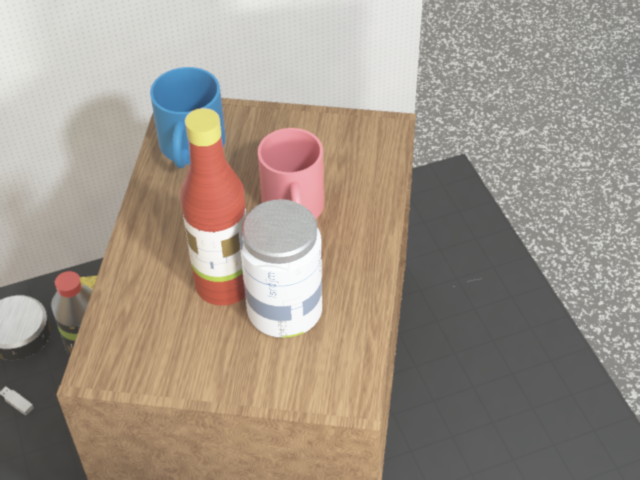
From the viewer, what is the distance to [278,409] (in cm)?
103.7

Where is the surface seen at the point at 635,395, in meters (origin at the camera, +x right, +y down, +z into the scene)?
(0.621, 0.306, 2.157)

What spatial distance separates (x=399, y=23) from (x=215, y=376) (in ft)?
2.668

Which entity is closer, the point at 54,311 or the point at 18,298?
the point at 54,311

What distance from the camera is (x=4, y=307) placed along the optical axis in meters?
1.436

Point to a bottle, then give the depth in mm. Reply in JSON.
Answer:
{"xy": [212, 213], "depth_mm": 1011}

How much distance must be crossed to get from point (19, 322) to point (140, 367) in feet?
1.347

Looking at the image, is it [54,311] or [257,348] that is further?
[54,311]

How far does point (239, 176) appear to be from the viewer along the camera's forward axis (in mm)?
1234

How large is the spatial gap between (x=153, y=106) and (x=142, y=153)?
7.4cm

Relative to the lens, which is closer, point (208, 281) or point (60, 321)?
point (208, 281)

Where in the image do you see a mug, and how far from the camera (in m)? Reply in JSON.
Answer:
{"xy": [292, 158], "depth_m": 1.197}

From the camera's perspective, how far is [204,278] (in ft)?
3.574

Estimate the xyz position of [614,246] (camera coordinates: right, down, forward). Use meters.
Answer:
(0.645, 0.014, 2.402)

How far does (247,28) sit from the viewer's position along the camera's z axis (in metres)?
1.590

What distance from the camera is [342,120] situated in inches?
50.78

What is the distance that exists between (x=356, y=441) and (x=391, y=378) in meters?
0.348

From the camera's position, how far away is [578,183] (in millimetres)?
2525

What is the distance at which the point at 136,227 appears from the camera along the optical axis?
1.187m
